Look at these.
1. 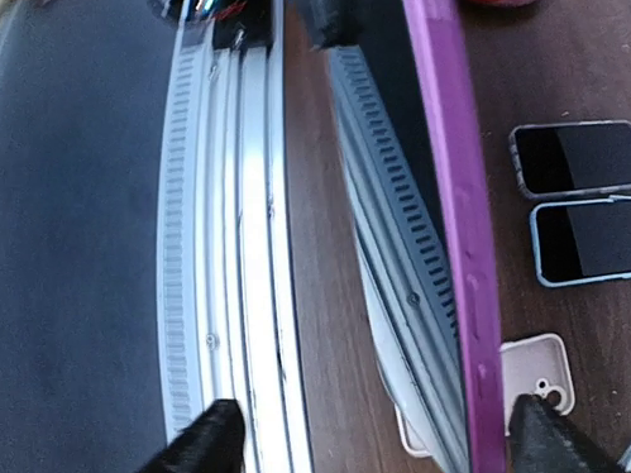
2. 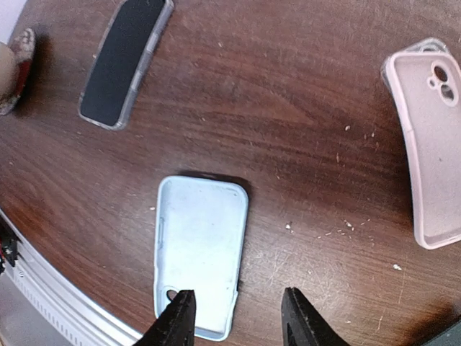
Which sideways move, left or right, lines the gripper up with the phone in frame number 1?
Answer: Right
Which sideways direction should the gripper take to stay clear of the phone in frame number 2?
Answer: Right
